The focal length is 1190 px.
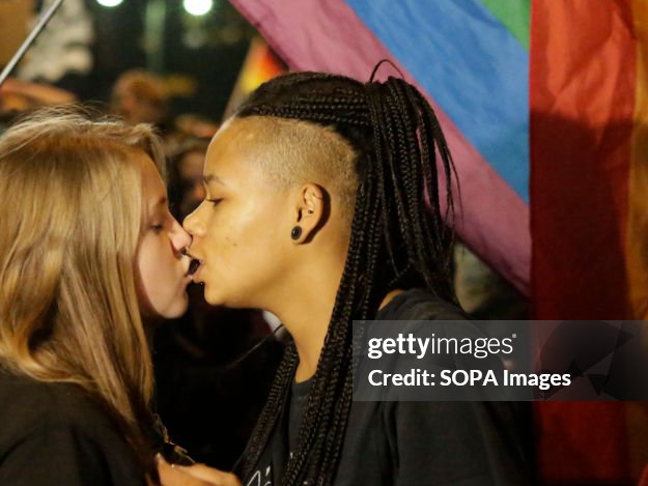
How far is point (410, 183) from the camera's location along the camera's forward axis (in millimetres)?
2135

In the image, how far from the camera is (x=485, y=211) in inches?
112

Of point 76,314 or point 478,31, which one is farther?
point 478,31

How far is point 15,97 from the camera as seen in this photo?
6.12 m

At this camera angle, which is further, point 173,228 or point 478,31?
point 478,31

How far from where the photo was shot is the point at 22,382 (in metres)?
1.92

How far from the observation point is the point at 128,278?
2156 millimetres

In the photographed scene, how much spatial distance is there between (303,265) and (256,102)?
34 cm

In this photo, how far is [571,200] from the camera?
106 inches

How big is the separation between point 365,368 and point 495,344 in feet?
0.79

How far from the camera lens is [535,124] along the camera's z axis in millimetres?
2683

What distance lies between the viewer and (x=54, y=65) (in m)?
11.2

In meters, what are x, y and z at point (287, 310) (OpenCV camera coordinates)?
(-0.07, 0.12, 2.16)

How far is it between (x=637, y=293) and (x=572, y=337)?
18 cm

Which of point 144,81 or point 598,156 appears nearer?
point 598,156

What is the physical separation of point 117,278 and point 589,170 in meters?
1.14

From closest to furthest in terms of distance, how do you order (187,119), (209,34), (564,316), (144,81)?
(564,316) → (144,81) → (187,119) → (209,34)

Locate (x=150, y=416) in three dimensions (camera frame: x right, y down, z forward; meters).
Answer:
(-0.32, 0.32, 2.17)

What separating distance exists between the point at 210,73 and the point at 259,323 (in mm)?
9147

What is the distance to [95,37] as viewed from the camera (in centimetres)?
1241

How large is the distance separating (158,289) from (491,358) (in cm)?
68

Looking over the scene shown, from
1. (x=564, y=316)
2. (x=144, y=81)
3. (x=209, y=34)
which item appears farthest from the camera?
(x=209, y=34)

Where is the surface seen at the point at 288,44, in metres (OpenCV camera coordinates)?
(-0.08, -0.48, 2.86)
